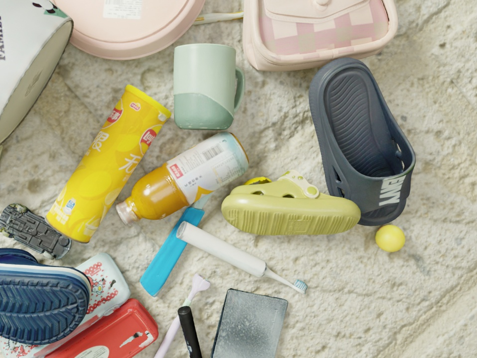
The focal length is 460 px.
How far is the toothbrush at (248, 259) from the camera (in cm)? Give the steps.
Edges: (178, 228), (304, 291)
True span across the view ≈ 20.5 cm
Span in the image = √((304 - 178)² + (291 - 228)²) = 141 px
Distance = focal length · true span / span in the image = 460 · 20.5 / 141 = 66.9 cm
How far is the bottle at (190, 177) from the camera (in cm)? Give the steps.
Edges: (119, 217), (242, 146)
True span across the view ≈ 19.6 cm
Span in the image = √((242 - 119)² + (217 - 146)²) = 142 px
Distance = focal length · true span / span in the image = 460 · 19.6 / 142 = 63.5 cm
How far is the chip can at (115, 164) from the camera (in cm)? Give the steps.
Edges: (151, 97), (62, 233)
True span across the view ≈ 22.0 cm
Span in the image = √((151 - 62)² + (233 - 97)²) = 163 px
Distance = focal length · true span / span in the image = 460 · 22.0 / 163 = 62.1 cm
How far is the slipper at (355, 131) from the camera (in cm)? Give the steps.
Edges: (343, 58), (381, 225)
True span across the view ≈ 23.0 cm
Span in the image = √((381 - 343)² + (225 - 58)²) = 171 px
Distance = focal length · true span / span in the image = 460 · 23.0 / 171 = 61.9 cm
